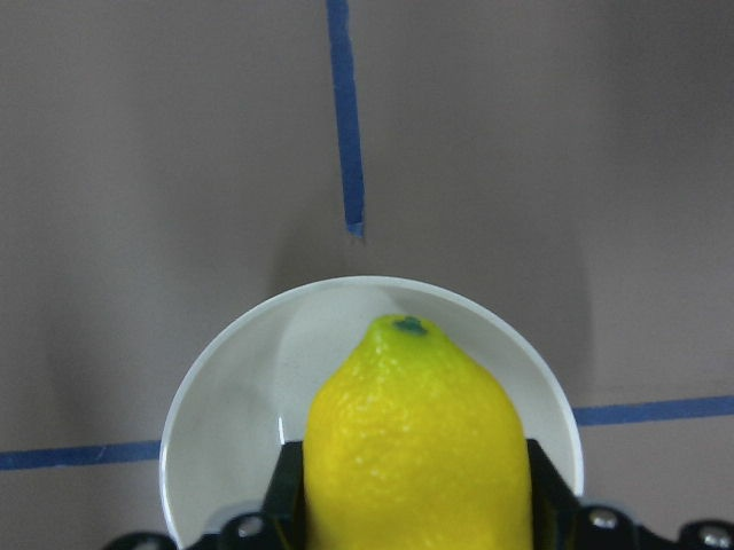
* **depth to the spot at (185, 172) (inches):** 9.8
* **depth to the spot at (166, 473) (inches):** 7.6
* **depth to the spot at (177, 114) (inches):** 9.6
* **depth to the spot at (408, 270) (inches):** 9.9
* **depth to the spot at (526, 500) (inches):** 5.2
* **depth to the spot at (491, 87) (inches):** 9.4
